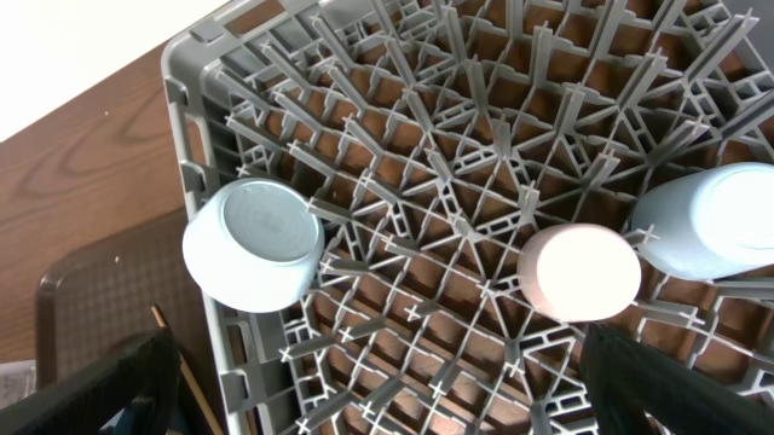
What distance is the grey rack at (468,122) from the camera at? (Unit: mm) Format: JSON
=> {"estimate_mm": 373}
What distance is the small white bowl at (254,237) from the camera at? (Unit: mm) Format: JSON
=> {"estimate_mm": 300}
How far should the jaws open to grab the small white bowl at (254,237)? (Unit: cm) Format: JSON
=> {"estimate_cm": 10.4}
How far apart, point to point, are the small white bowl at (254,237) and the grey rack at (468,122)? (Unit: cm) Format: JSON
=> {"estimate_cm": 22.1}
